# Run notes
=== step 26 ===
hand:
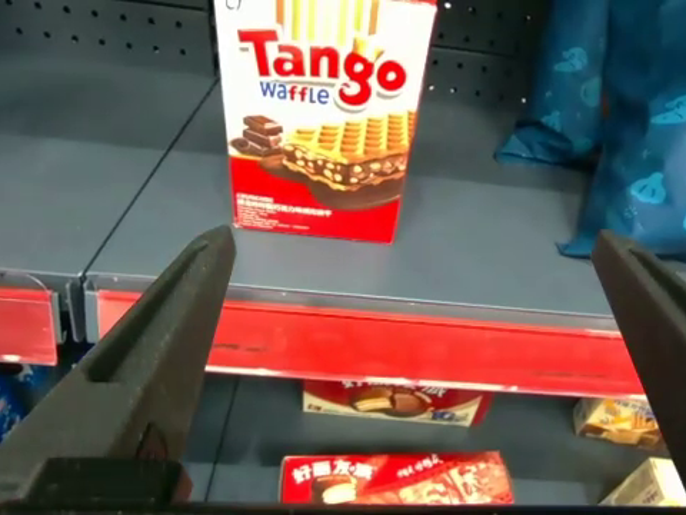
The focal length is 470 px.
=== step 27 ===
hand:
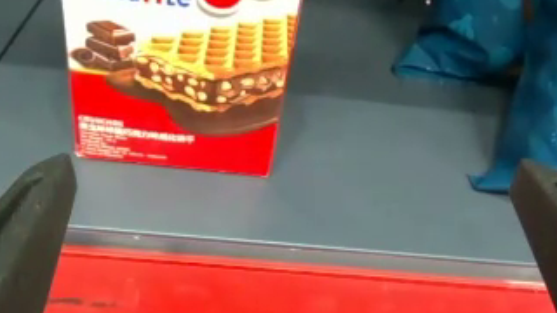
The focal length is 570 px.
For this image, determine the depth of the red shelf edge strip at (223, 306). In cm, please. 25.1
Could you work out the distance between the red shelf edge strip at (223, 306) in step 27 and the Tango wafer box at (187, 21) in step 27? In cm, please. 12.4
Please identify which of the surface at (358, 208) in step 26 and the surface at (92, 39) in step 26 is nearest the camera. surface at (358, 208) in step 26
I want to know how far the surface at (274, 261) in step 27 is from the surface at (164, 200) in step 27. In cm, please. 5.8
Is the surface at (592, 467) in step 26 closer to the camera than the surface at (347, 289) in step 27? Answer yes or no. no
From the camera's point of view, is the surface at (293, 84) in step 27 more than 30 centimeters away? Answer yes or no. yes
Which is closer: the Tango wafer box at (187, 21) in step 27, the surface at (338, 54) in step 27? Tango wafer box at (187, 21) in step 27
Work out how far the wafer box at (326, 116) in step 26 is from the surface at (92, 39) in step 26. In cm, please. 33.9
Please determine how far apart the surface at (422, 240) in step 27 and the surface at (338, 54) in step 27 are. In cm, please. 18.3
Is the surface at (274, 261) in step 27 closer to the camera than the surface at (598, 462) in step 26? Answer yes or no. yes
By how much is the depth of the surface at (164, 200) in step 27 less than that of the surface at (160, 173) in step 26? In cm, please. 6.4
